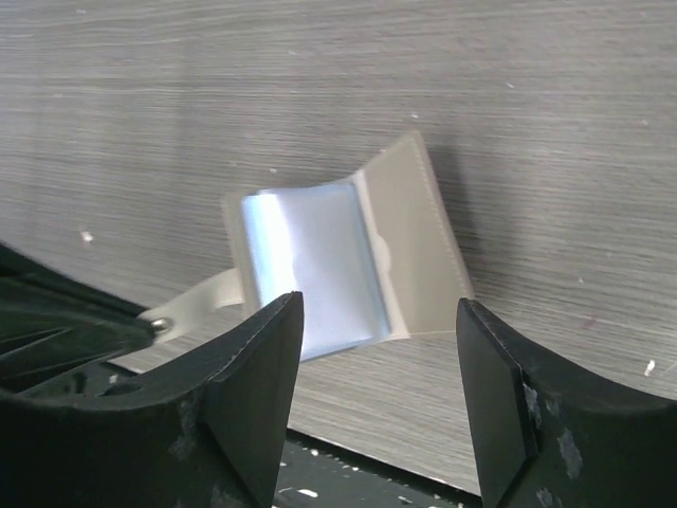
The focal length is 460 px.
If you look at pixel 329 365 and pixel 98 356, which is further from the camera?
pixel 329 365

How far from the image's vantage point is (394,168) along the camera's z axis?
0.251 metres

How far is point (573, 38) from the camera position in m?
0.225

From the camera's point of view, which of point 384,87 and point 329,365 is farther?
point 329,365

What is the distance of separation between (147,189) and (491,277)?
0.271 m

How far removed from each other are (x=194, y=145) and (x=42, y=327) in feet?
0.574

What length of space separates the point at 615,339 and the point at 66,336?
26.6 centimetres

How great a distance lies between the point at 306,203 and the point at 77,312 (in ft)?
0.399

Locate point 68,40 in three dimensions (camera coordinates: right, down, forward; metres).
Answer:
(-0.227, -0.181, 0.410)

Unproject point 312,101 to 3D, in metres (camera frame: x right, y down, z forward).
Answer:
(-0.016, -0.099, 0.299)

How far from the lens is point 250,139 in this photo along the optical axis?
1.060 feet

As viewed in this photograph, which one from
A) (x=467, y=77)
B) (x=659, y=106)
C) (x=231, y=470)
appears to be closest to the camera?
(x=231, y=470)

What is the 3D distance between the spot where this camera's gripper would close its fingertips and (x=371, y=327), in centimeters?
11.7

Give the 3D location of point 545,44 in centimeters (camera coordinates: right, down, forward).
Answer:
(11.0, -11.1, 23.2)

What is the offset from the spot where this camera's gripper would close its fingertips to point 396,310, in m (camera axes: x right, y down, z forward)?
(0.021, 0.015, 0.112)

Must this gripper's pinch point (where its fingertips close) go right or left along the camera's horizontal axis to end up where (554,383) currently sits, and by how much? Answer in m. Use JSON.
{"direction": "right", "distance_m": 0.025}

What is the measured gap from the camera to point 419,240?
0.243 metres

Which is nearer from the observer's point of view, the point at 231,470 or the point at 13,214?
the point at 231,470

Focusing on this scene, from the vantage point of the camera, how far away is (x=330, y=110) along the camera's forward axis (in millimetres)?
293

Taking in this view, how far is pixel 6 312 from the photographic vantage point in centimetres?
20.4

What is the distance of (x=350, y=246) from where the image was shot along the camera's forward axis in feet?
0.869

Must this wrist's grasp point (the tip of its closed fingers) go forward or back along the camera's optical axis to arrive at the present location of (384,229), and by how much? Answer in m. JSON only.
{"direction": "forward", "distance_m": 0.111}

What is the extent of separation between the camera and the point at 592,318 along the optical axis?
0.225 meters

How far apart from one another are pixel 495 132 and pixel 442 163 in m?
0.034

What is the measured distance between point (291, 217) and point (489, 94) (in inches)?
5.08

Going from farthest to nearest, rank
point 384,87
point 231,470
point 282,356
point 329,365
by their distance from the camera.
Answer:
point 329,365
point 384,87
point 282,356
point 231,470

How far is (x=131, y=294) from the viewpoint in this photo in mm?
385
